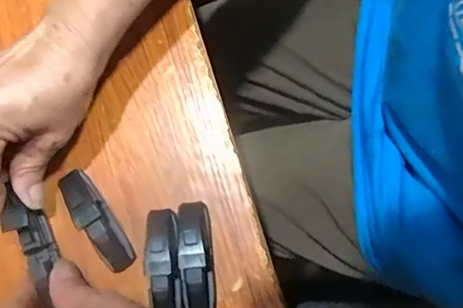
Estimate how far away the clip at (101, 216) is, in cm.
34.0
